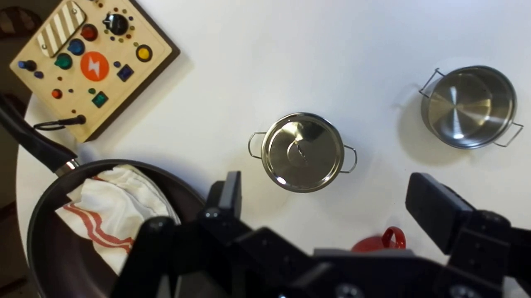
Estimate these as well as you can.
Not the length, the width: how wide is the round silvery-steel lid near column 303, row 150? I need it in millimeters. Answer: 97
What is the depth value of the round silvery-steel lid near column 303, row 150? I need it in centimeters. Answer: 36.2
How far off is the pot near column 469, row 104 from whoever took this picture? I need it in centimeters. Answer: 38.5
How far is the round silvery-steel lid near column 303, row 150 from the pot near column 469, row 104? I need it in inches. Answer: 8.7
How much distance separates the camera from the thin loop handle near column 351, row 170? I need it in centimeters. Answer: 43.0
